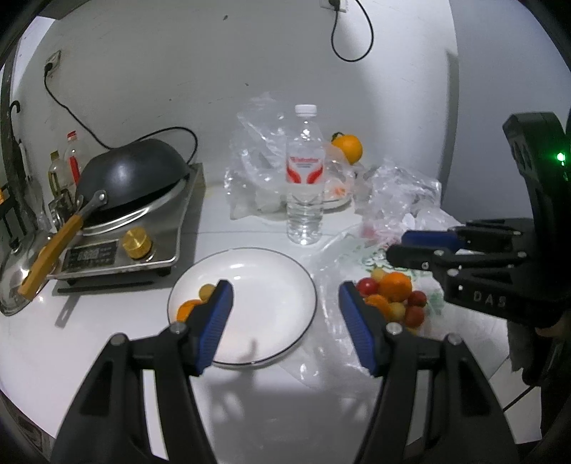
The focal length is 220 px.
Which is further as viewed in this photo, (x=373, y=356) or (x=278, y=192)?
(x=278, y=192)

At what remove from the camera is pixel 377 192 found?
0.34 metres

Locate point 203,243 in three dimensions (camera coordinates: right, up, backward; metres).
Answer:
(-0.146, -0.023, -0.382)

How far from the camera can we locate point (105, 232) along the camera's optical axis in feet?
0.88

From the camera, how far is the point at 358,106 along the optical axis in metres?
0.60

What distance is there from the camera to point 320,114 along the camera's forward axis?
59.8 centimetres

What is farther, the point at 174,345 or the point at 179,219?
the point at 179,219

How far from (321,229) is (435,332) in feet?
0.82

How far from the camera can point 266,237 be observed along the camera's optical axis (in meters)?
0.39

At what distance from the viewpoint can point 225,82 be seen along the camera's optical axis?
0.49 meters

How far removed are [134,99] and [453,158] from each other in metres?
1.01

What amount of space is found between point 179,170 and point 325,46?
55.5 centimetres

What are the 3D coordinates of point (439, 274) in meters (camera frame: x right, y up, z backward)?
(0.095, -0.026, -0.106)

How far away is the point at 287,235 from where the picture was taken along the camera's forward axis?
39.4 cm

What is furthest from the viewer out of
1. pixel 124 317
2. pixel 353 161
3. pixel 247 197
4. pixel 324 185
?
pixel 353 161

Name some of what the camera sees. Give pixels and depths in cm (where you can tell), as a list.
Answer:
- black wok (132,178): 32.6 cm
- water bottle (303,193)
- white plate (271,303): 25.9 cm
- small yellow fruit (206,291)

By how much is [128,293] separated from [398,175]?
480 mm

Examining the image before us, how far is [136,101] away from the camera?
449mm
